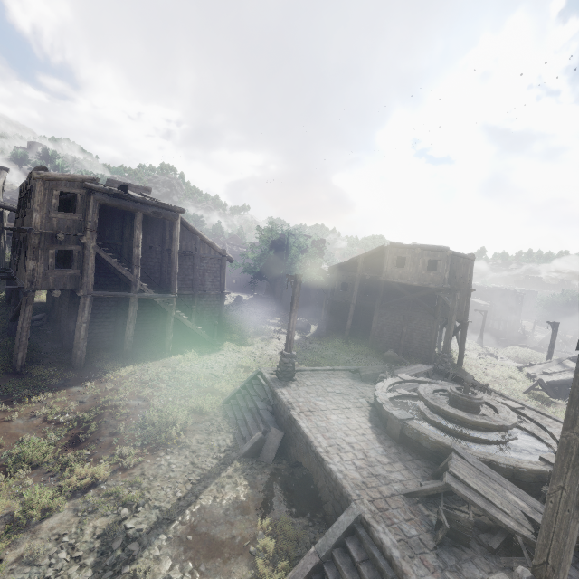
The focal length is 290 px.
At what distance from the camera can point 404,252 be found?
23.6 m

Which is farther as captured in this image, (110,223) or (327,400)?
(110,223)

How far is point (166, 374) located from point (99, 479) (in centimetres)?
753

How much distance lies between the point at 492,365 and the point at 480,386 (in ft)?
56.5

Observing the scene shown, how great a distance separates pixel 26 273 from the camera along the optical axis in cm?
1352

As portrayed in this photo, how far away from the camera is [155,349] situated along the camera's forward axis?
60.5ft

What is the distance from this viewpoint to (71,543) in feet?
20.9

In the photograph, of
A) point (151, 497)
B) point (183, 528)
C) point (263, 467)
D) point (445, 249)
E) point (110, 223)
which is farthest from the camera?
point (445, 249)

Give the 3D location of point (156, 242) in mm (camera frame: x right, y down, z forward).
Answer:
(-9010, -3146, 19547)

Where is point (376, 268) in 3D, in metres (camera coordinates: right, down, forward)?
(10.00, -2.43, 33.16)

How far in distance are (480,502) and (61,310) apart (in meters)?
22.2

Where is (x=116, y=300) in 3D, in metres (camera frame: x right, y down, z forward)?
(-10.88, 0.71, 18.19)

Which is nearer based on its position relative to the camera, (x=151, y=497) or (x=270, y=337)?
(x=151, y=497)

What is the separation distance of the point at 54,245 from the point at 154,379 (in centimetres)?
814

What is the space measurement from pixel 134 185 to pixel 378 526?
34.4 metres

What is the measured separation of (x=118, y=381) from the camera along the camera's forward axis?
46.6ft

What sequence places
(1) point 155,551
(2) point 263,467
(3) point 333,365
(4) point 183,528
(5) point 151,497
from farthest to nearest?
1. (3) point 333,365
2. (2) point 263,467
3. (5) point 151,497
4. (4) point 183,528
5. (1) point 155,551

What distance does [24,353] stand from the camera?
13742mm

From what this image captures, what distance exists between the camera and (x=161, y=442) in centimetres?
1008

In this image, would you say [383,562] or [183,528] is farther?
[183,528]

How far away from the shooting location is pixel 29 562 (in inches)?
233

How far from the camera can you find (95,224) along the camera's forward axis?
1507 centimetres

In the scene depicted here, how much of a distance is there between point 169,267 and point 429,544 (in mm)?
19630
